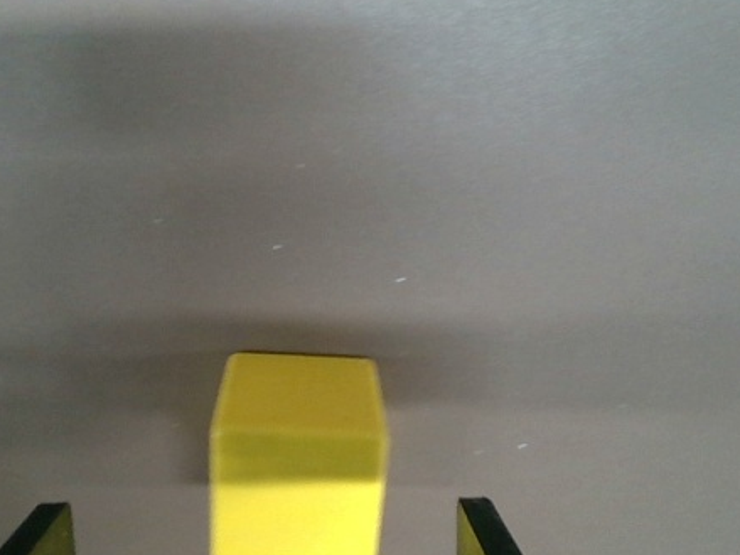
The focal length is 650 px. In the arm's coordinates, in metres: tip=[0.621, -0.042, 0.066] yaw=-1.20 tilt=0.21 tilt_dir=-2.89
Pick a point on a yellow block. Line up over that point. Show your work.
Yellow block: at (299, 429)
Going straight down, the gripper lands at: (273, 451)
Gap right in the image ≈ 0.008 m
Gap up in the image ≈ 0.006 m
Image right, in the arm's axes = (cos(yaw), sin(yaw)) = (cos(-1.20), sin(-1.20)) = (0.362, -0.932)
Image up, in the arm's axes = (-sin(yaw), cos(yaw)) = (0.932, 0.362)
Move = gap right × image right + gap up × image up = 0.008 × (0.362, -0.932) + 0.006 × (0.932, 0.362) = (0.008, -0.005) m
Goal = tip + move = (0.621, -0.042) + (0.008, -0.005) = (0.629, -0.047) m
Length of the move = √(0.008² + (-0.005)²) = 0.009 m
Lined up before moving (within 0.02 m)? 0.009 < 0.02, so yes
